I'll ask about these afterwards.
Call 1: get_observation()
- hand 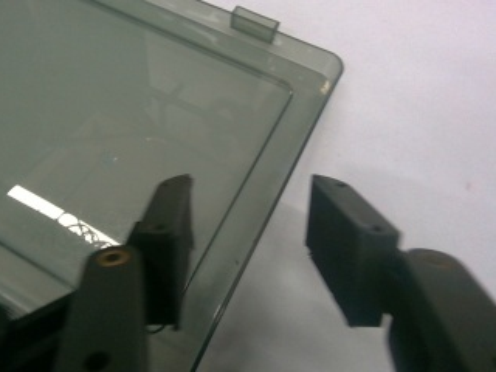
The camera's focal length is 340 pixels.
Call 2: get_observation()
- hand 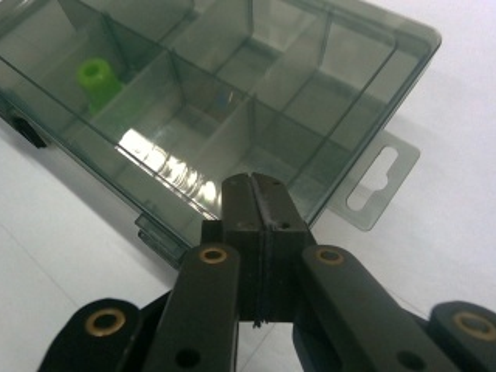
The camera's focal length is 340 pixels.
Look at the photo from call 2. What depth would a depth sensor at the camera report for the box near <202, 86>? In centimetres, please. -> 16.2
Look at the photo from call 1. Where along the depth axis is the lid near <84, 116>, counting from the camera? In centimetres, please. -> 14.0
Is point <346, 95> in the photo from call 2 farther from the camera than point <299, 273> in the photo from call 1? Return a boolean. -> True
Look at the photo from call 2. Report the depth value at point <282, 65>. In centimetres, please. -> 15.5
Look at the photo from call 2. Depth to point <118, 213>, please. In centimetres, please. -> 16.9
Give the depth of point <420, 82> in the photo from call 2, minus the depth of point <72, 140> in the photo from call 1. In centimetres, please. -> 5.9
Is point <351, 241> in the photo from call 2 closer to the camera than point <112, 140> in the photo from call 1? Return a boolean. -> False
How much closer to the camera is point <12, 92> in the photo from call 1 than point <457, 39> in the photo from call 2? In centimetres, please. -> 6.6
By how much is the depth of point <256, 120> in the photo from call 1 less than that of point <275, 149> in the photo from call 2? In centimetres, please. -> 2.4
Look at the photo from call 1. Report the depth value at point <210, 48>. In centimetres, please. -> 15.0
